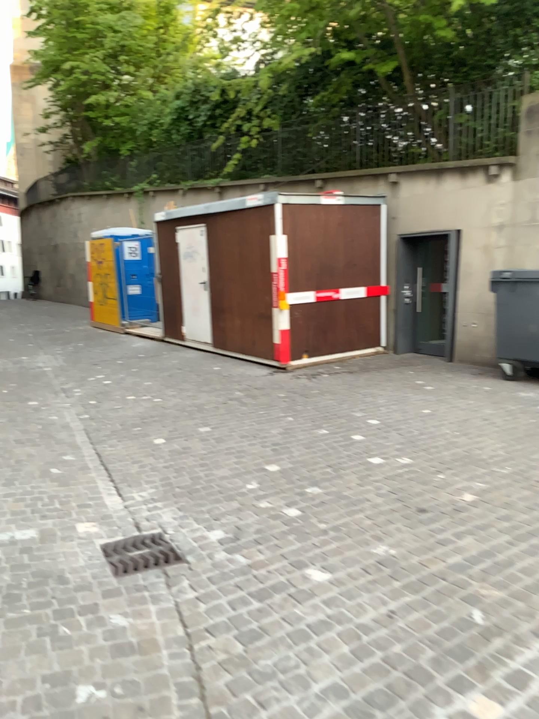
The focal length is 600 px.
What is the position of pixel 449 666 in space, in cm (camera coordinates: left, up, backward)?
(-67, -116, -225)

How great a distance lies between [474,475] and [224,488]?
177 cm

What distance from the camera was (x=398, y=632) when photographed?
2467 millimetres

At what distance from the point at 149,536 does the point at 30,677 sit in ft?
4.28

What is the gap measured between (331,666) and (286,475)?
2143mm

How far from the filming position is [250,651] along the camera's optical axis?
7.81ft

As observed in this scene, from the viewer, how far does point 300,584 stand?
9.46ft

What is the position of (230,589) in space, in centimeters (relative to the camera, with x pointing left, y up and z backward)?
(19, -111, -286)

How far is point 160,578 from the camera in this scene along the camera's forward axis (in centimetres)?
299

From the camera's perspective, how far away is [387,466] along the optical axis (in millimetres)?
4484

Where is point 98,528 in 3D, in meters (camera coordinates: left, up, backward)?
(1.04, -1.03, -3.61)

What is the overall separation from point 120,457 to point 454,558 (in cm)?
283

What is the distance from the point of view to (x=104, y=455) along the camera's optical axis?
16.1 feet

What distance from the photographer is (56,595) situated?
280cm

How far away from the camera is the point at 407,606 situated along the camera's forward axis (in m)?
2.64

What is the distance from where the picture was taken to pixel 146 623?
258 centimetres
